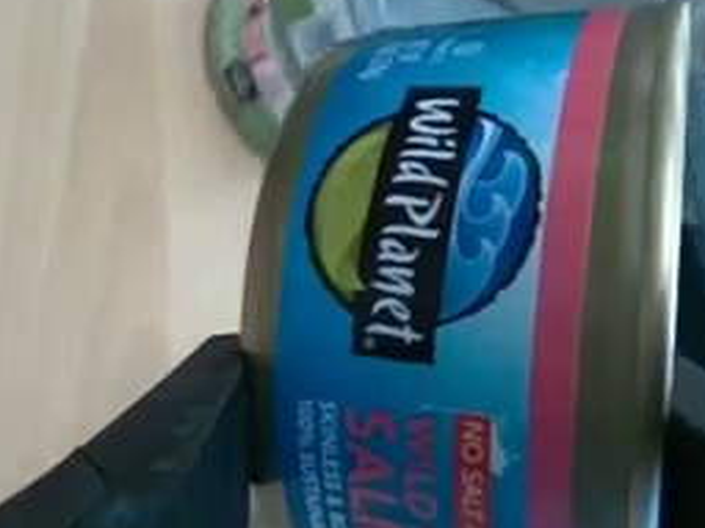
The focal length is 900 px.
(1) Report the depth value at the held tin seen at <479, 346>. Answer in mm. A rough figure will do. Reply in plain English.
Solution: The distance from the camera to the held tin seen at <479, 346> is 86 millimeters.
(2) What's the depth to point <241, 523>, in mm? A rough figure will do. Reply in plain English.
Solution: The depth of point <241, 523> is 93 millimeters.
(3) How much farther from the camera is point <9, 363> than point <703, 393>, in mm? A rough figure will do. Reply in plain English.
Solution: The distance from the camera to point <9, 363> minus the distance to point <703, 393> comes out to 142 millimeters.
